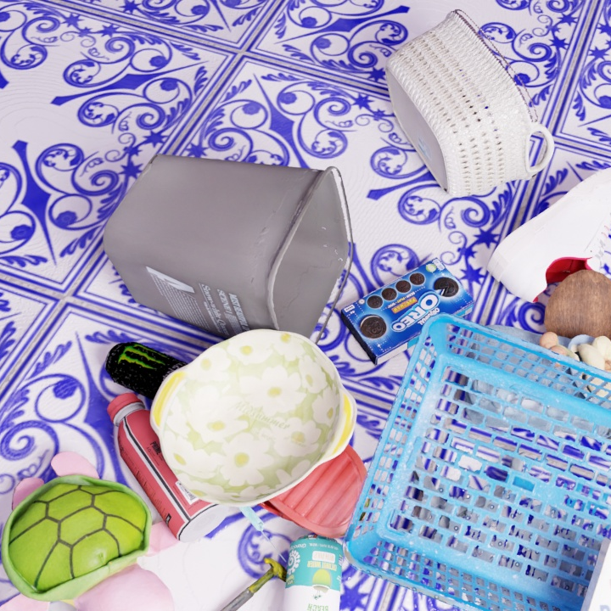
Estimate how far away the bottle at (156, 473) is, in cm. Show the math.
Opposite edges: (108, 405), (215, 528)
True size ≈ 17.4 cm
Apparent size = √((215 - 108)² + (528 - 405)²) = 163 px
Focal length ≈ 780 px
Distance = focal length × true size / apparent size = 780 × 17.4 / 163 = 83.3 cm
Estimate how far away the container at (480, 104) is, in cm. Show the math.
Opposite edges: (430, 29), (529, 178)
True size ≈ 24.6 cm
Apparent size = √((529 - 430)² + (178 - 29)²) = 179 px
Distance = focal length × true size / apparent size = 780 × 24.6 / 179 = 107.2 cm
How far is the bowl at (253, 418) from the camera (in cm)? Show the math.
Opposite edges: (171, 468), (332, 362)
True size ≈ 19.8 cm
Apparent size = √((332 - 171)² + (468 - 362)²) = 193 px
Distance = focal length × true size / apparent size = 780 × 19.8 / 193 = 80.0 cm
